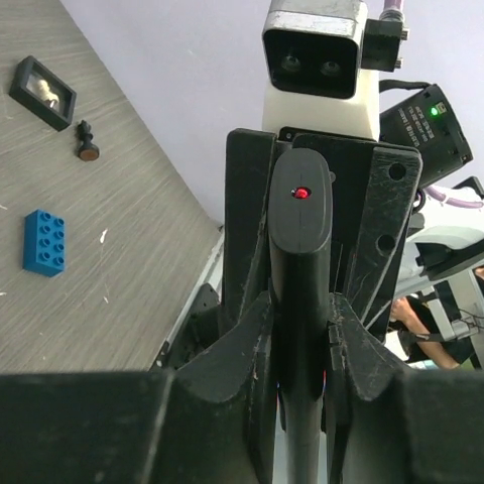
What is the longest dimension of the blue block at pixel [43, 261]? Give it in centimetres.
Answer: I'd say 6.5 centimetres.
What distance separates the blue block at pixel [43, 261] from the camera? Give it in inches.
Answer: About 16.9 inches from the camera.
